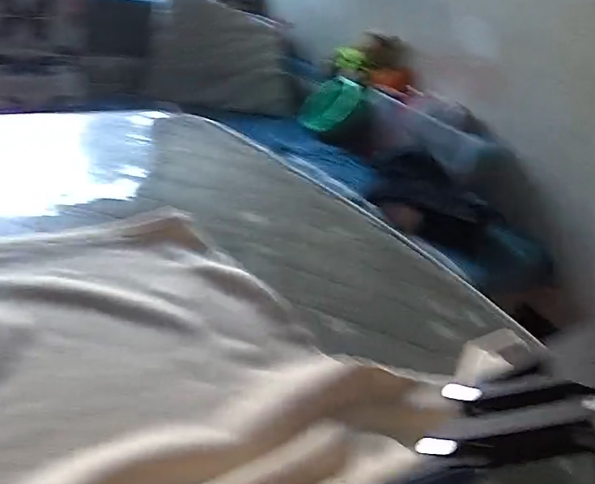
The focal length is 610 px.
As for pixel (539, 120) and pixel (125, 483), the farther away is pixel (539, 120).
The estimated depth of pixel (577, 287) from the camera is 1.995m.
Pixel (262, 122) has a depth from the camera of 2.223m.
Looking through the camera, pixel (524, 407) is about 0.214m away.
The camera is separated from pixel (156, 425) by 0.268m.
